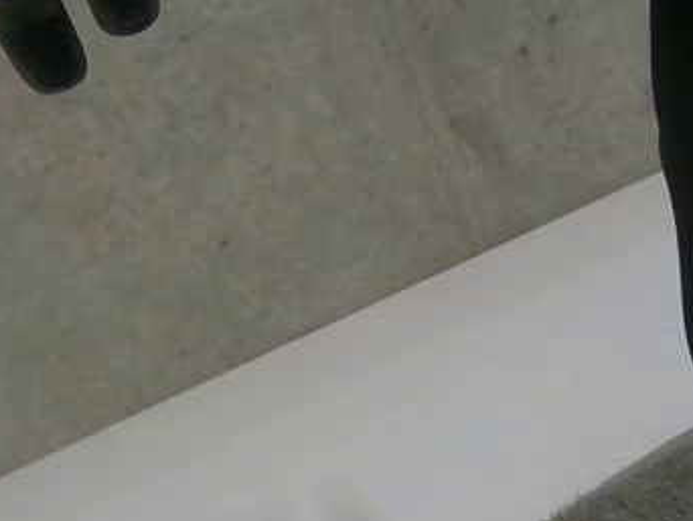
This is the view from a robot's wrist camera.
<question>Which sits further from the lens, the point at x=329, y=136 or the point at x=367, y=467? Tell me briefly.</question>
<answer>It's the point at x=329, y=136.</answer>
<question>Which sits further from the lens, the point at x=552, y=491 or the point at x=163, y=517? Tell me briefly.</question>
<answer>It's the point at x=163, y=517.</answer>
<question>Which sits further from the lens, the point at x=418, y=248 or the point at x=302, y=511? Tell me briefly.</question>
<answer>It's the point at x=418, y=248.</answer>
<question>how far away is the point at x=529, y=199 from the camera in this shot
Report lengths in centimetres. Tell me briefly.</question>
<answer>It's 72.3 cm away.</answer>
<question>Give an estimate of the distance between the point at x=367, y=467 and the point at x=302, y=511. Report lengths in centimetres. Tell me briefly.</question>
<answer>About 4.2 cm apart.</answer>
